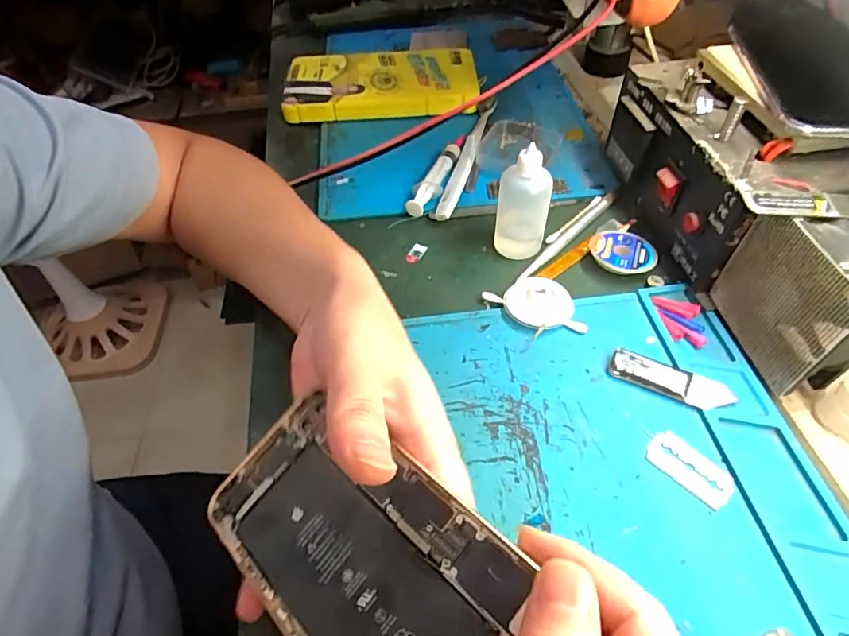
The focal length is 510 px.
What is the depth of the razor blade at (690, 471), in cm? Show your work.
Edge pixels: (650, 440), (730, 499)
Physical size across the line of sight: about 5.2 cm
Apparent size = sqrt((730 - 650)^2 + (499 - 440)^2) = 99 px
Distance from the camera = focal length * physical size / apparent size = 510 * 5.2 / 99 = 26.8 cm
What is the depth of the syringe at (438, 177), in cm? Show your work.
Edge pixels: (464, 137), (407, 214)
Physical size across the line of sight: about 8.2 cm
Apparent size = sqrt((464 - 407)^2 + (214 - 137)^2) = 96 px
Distance from the camera = focal length * physical size / apparent size = 510 * 8.2 / 96 = 43.6 cm
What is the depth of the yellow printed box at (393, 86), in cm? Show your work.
Edge pixels: (282, 91), (478, 81)
Physical size across the line of sight: about 19.6 cm
Apparent size = sqrt((478 - 282)^2 + (91 - 81)^2) = 196 px
Distance from the camera = focal length * physical size / apparent size = 510 * 19.6 / 196 = 51.0 cm
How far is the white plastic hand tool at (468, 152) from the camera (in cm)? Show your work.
Edge pixels: (494, 98), (438, 221)
Physical size across the line of sight: about 11.9 cm
Apparent size = sqrt((494 - 438)^2 + (221 - 98)^2) = 135 px
Distance from the camera = focal length * physical size / apparent size = 510 * 11.9 / 135 = 45.0 cm
